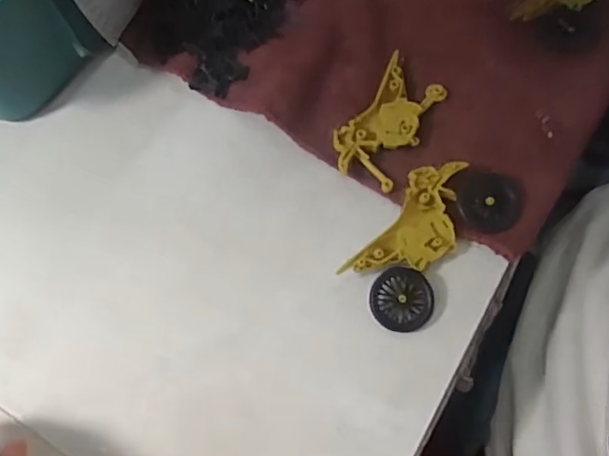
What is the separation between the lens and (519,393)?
41.4 centimetres

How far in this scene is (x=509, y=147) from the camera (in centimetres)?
37.1

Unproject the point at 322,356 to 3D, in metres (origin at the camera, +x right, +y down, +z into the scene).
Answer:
(0.011, 0.078, 0.335)

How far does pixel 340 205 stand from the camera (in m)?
0.370

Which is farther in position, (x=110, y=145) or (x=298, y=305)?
(x=110, y=145)

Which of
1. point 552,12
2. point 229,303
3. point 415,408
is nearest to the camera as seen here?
point 415,408

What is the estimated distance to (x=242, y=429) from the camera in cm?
31.8

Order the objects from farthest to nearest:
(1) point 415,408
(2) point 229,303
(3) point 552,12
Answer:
(3) point 552,12
(2) point 229,303
(1) point 415,408

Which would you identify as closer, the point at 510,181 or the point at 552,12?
the point at 510,181

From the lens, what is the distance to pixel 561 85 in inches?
15.09

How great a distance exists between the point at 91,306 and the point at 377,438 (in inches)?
7.85

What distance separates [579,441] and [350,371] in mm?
137

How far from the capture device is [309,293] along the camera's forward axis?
0.353m

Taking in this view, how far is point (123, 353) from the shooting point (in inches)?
13.68

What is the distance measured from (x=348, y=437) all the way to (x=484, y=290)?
0.400 feet

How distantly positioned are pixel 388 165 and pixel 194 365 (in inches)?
7.09

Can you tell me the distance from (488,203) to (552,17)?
0.164 meters

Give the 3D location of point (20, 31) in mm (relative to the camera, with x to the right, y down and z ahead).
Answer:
(-185, -129, 366)

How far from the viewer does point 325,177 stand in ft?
1.229

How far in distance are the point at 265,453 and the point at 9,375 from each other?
0.548 ft

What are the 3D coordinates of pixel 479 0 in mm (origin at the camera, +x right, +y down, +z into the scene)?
(133, -173, 415)

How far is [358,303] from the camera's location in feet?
1.136

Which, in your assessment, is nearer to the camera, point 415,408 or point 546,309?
point 415,408
